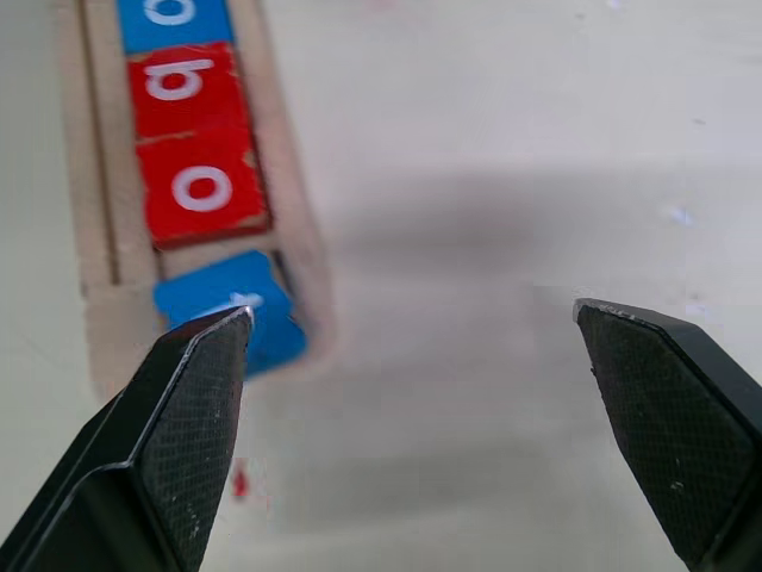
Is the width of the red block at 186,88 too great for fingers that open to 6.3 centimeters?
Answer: no
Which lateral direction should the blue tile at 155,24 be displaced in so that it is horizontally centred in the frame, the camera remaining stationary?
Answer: right
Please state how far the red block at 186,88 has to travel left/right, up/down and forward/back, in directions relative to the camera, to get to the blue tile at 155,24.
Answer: left by 1.1 centimeters, then up by 2.2 centimeters, then forward by 0.5 centimeters
